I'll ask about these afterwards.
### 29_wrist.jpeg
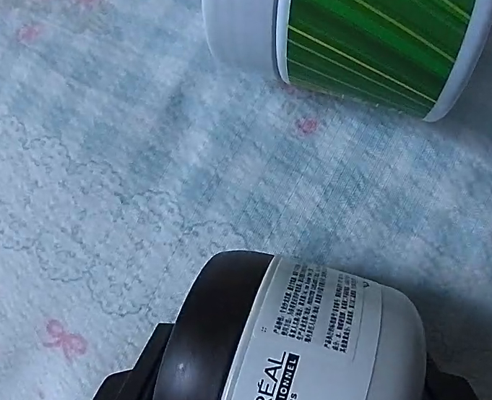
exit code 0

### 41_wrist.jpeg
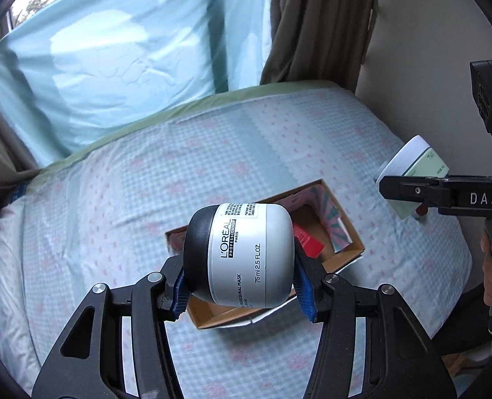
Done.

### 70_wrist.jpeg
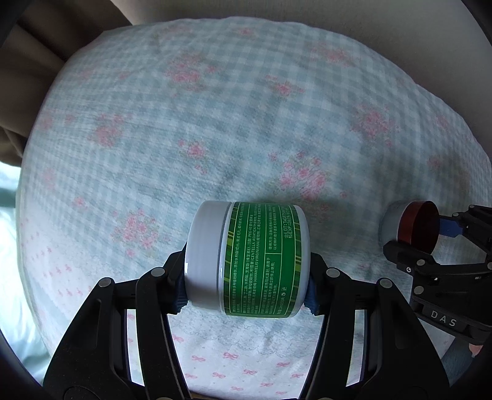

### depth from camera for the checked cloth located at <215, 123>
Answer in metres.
0.155m.

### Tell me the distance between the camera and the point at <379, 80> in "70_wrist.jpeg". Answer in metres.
0.153m.

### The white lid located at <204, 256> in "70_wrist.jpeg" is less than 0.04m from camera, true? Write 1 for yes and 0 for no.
0

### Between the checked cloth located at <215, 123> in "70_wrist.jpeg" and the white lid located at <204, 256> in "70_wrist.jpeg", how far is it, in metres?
0.116m.

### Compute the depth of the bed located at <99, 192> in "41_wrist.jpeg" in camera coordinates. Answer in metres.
0.457m.

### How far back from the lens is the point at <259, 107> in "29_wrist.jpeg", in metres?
0.117m.

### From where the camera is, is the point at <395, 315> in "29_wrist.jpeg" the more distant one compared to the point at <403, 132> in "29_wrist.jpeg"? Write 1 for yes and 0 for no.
0

